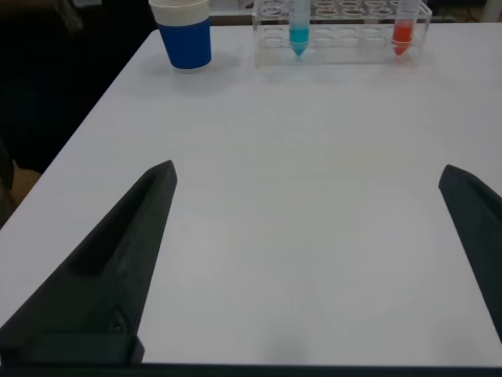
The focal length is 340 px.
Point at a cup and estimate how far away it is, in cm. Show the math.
Pixel: (187, 25)
Edges: (161, 35), (209, 33)
Span in pixels = √((209 - 161)² + (35 - 33)²) = 48 px
True span ≈ 6.3 cm
Distance from the camera = focal length · true span / span in pixels = 340 · 6.3 / 48 = 44.6 cm
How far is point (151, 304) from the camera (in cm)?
23.6
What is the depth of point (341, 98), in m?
0.426
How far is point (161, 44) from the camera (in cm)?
55.1
